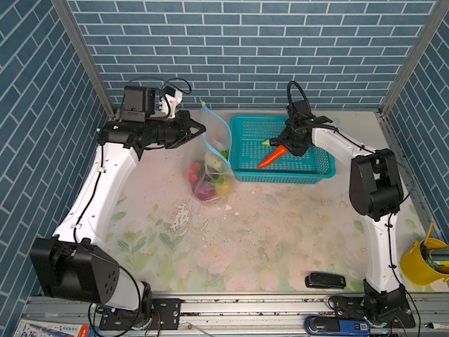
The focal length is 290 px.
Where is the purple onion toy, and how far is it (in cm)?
(204, 190), 91.8 cm
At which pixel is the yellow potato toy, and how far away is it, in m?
(225, 187), 0.912 m
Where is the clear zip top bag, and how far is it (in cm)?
(214, 181), 83.8 cm
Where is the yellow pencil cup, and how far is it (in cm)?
(417, 266), 74.3 cm
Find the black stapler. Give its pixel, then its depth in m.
(316, 280), 0.773 m
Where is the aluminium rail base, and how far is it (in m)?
(48, 316), 0.756 m
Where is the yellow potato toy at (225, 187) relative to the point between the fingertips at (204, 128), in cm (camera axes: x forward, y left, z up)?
14.9, -4.9, -18.2
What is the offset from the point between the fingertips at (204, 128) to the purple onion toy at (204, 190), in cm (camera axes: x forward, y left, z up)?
15.5, 1.9, -19.5
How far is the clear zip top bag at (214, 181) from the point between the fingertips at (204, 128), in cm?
17.0
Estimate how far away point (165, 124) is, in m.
0.658
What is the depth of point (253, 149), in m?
1.101
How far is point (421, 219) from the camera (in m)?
0.947
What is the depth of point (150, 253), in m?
0.858
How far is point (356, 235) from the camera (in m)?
0.899
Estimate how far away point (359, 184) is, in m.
0.587
